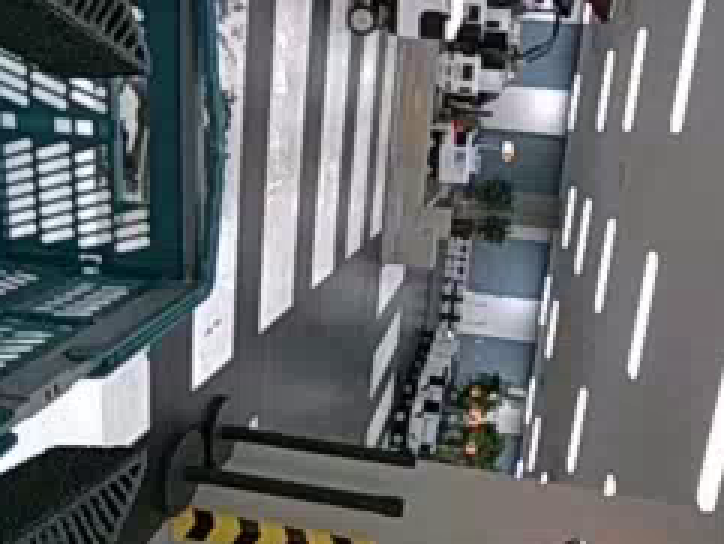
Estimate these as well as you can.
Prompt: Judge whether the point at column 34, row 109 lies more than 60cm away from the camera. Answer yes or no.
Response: no

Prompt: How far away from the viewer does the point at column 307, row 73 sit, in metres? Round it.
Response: It's about 3.51m away.

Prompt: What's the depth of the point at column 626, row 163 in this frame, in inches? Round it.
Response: 308in, roughly.

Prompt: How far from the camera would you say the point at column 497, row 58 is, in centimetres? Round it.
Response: It's about 925cm away.

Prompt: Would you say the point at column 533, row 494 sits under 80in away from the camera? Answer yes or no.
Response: no

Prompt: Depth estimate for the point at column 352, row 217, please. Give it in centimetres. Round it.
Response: Roughly 513cm from the viewpoint.

